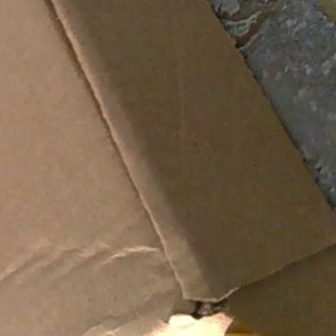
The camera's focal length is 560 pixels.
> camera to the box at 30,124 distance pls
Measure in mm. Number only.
118
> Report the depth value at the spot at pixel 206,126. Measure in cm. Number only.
11
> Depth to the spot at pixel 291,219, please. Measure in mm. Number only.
108
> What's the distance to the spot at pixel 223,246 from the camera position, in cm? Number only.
10
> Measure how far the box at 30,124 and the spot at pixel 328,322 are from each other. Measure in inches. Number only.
3
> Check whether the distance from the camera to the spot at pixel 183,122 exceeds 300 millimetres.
no
